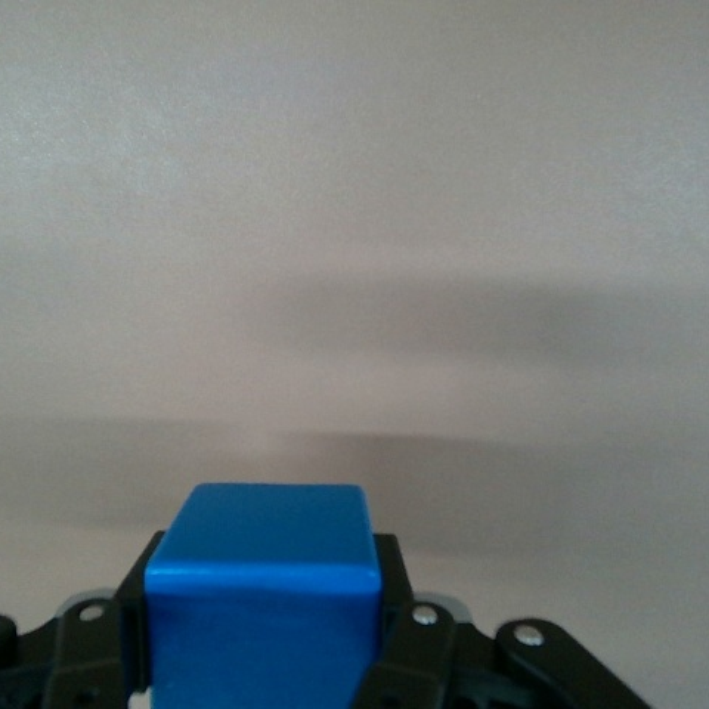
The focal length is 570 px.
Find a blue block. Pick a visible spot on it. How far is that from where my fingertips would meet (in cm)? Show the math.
Where the fingertips would meet: at (279, 564), depth ≈ 16.4 cm
Blue block: at (265, 579), depth ≈ 12.3 cm
Forward = object depth - fingertip depth = 12.3 - 16.4 = -4.1 cm
Right of the fingertips ≈ 0.0 cm
Down from the fingertips ≈ -1.2 cm
Total distance = √(forward² + right² + down²) = √((-4.1)² + 0.0² + (-1.2)²) = 4.3 cm
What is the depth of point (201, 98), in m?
0.22
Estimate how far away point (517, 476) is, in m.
0.25
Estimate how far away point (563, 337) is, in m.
0.24
